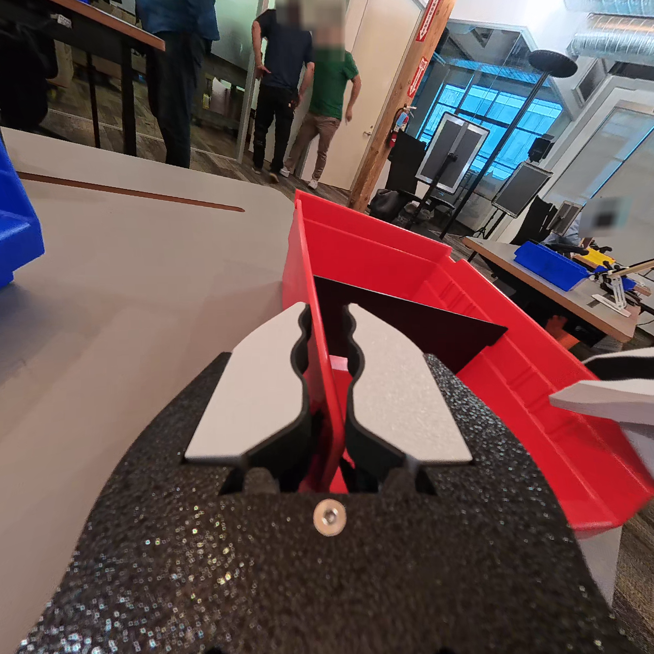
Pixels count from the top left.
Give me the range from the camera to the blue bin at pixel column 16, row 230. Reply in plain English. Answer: Maybe 6.7 in.
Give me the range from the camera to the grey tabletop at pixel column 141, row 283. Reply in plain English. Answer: Maybe 9.8 in.
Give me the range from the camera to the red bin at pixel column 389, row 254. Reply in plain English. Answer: Maybe 13.4 in.
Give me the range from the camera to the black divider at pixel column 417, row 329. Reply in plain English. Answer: Maybe 9.4 in.
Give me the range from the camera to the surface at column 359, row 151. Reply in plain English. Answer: Maybe 179.8 in.
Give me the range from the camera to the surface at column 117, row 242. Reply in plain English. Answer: Maybe 11.1 in.
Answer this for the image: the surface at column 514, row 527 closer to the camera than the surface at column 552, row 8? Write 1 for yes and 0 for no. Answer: 1
